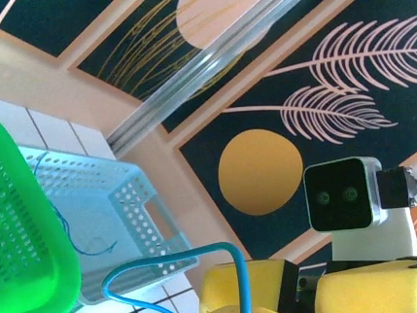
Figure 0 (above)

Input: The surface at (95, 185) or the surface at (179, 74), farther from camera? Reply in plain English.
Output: The surface at (179, 74), it's more distant.
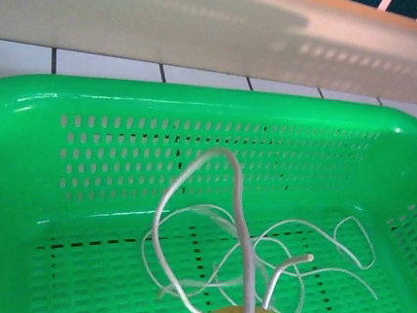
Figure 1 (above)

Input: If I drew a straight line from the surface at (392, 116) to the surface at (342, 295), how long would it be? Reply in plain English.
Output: About 15.0 centimeters apart.
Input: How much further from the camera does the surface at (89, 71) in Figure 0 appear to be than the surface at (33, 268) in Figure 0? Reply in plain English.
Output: 33.2 centimeters, approximately.
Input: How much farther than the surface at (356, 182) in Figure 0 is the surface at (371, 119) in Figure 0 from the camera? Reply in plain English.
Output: The surface at (371, 119) in Figure 0 is farther by 49.8 centimeters.
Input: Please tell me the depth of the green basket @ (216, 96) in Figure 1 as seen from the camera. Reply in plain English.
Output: Roughly 24.6 centimeters.
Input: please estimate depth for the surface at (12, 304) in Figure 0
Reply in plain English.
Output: The depth is 36.8 centimeters.
